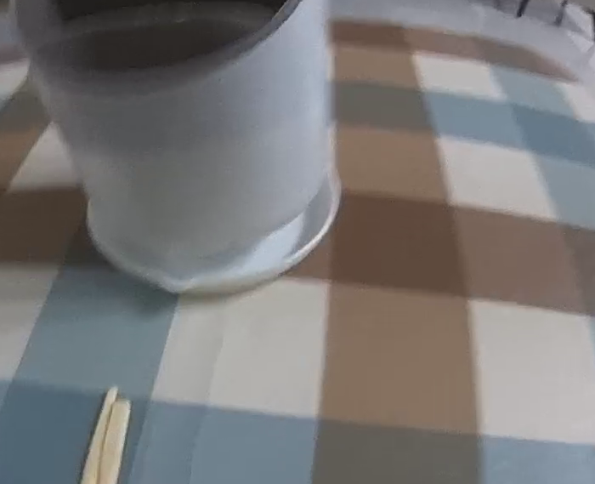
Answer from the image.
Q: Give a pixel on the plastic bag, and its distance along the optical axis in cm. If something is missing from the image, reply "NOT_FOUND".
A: NOT_FOUND
